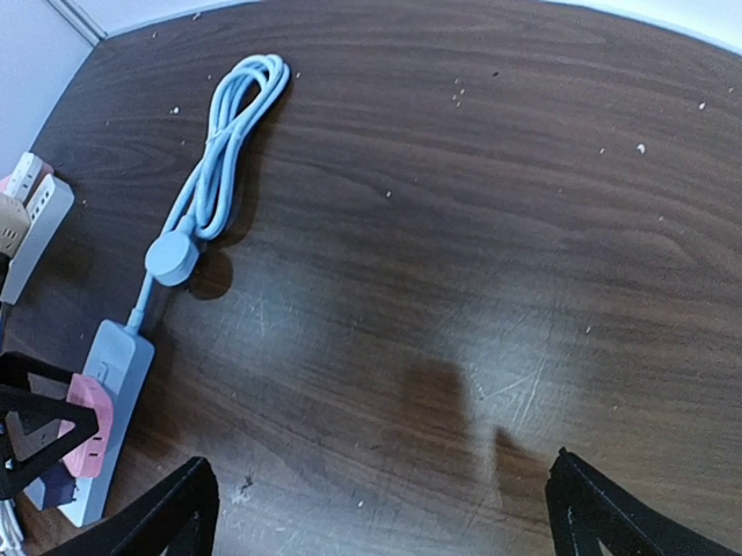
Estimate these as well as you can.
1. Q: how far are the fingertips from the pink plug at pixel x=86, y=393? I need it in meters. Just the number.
0.228
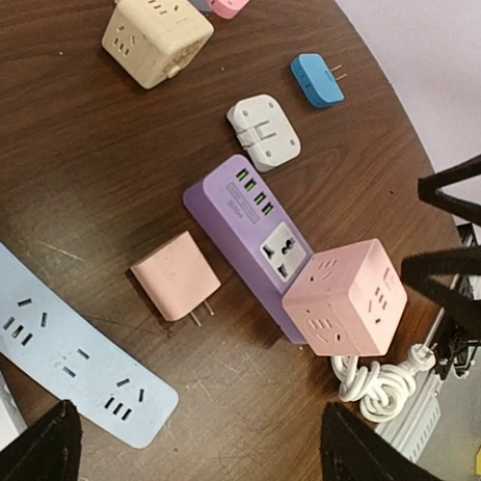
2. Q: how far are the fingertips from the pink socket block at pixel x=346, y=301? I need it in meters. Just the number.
0.133
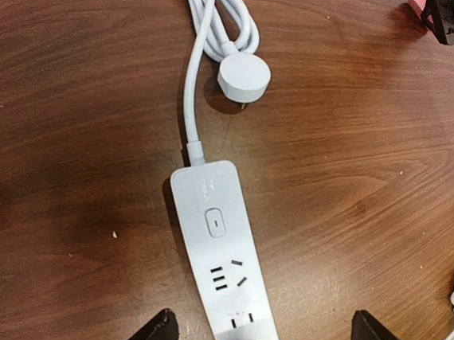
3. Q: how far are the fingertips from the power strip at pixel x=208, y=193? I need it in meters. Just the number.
0.095
